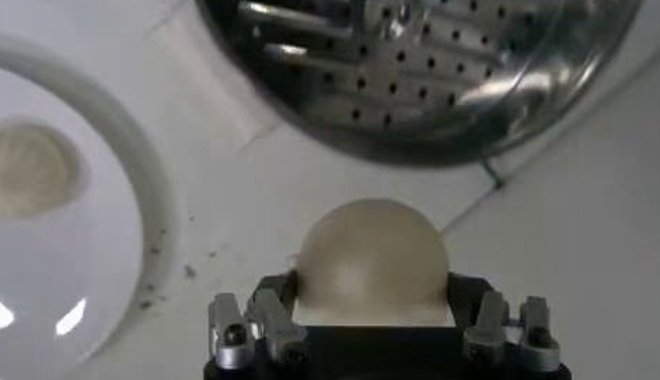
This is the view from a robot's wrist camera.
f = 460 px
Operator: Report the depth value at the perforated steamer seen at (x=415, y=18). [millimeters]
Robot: 326 millimeters or so.
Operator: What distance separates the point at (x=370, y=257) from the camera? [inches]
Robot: The depth is 8.7 inches.
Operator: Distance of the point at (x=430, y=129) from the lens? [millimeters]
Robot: Around 339 millimeters.
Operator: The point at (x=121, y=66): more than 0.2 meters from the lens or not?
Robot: Yes
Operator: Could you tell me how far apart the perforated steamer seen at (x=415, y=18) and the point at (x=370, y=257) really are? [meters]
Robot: That's roughly 0.193 meters.
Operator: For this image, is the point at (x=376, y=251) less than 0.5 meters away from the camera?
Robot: Yes
